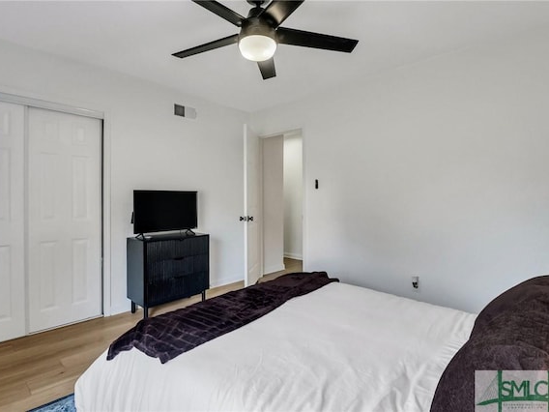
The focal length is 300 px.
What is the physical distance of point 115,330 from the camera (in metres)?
2.69

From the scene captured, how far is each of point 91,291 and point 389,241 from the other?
3.07m

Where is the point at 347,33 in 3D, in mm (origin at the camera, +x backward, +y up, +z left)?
(-2356, 1359, -572)

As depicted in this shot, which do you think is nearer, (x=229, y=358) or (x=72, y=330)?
(x=229, y=358)

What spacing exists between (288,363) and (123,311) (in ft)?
8.74

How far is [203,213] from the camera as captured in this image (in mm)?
3875

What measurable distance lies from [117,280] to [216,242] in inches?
52.2

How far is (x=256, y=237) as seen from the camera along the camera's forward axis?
13.0 feet

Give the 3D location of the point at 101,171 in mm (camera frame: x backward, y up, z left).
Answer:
(-2983, 352, 1771)

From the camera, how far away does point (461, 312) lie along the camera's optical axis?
1.65m

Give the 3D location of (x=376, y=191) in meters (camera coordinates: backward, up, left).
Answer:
(-3.18, 0.16, -1.08)

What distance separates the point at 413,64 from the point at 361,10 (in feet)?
3.73

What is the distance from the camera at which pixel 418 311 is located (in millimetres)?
1643

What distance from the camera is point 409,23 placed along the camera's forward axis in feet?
7.38

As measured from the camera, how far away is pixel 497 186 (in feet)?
8.19

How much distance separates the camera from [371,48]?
8.54 ft

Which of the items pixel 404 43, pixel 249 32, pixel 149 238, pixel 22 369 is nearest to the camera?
pixel 249 32

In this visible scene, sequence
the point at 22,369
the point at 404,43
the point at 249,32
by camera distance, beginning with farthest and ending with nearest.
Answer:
1. the point at 404,43
2. the point at 22,369
3. the point at 249,32

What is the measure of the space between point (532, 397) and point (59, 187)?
334 cm

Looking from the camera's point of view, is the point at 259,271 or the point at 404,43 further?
the point at 259,271

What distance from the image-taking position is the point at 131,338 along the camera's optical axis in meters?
1.31

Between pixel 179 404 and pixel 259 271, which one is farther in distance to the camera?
pixel 259 271

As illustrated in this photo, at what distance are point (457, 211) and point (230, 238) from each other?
275cm
